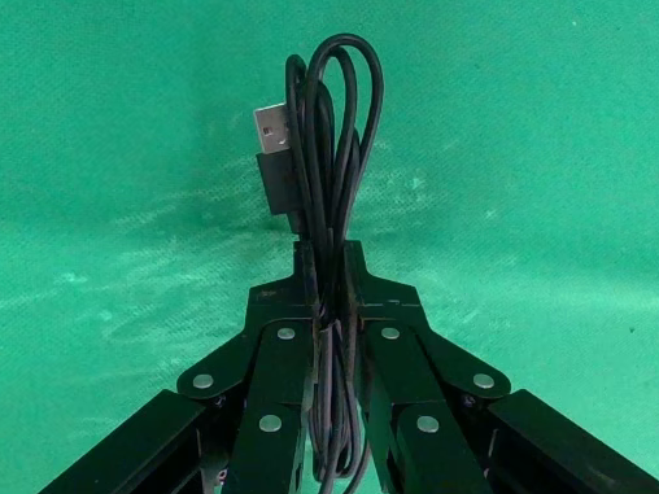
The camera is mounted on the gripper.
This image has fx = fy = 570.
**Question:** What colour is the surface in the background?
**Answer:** The surface is green.

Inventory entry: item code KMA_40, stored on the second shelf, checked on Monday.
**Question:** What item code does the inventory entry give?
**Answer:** The item code is KMA_40.

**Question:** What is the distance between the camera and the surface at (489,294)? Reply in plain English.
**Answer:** Along the camera's viewing axis, the surface at (489,294) is 8 inches out.

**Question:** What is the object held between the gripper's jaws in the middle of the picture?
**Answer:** It is a bundled cable with a USB plug.

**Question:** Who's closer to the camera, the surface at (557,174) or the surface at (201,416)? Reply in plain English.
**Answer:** Of the surface at (557,174) and the surface at (201,416), the lower depth value goes to the surface at (201,416).

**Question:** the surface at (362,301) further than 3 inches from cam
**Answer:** yes

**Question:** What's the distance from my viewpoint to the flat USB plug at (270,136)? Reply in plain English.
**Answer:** Seen from the camera, the flat USB plug at (270,136) lies at a depth of 6 inches.

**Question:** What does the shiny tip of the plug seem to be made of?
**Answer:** It seems to be made of metal.

